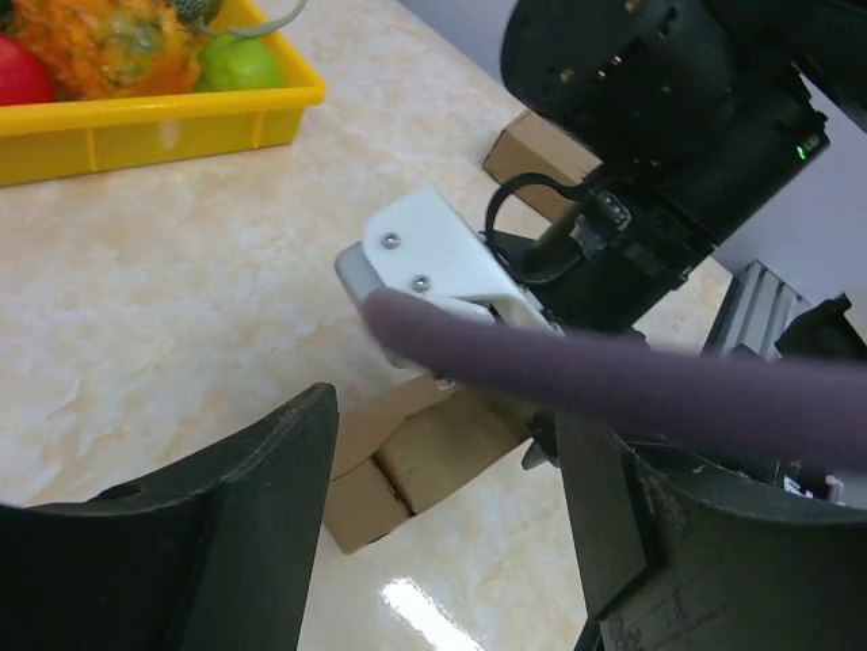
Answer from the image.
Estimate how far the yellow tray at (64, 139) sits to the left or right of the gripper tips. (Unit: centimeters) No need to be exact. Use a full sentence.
The off-center distance of the yellow tray at (64, 139) from the gripper centerline is 24 centimeters left.
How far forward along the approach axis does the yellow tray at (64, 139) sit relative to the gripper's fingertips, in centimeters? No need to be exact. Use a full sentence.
Projected onto the approach axis, the distance from the fingertips to the yellow tray at (64, 139) comes to 22 centimeters.
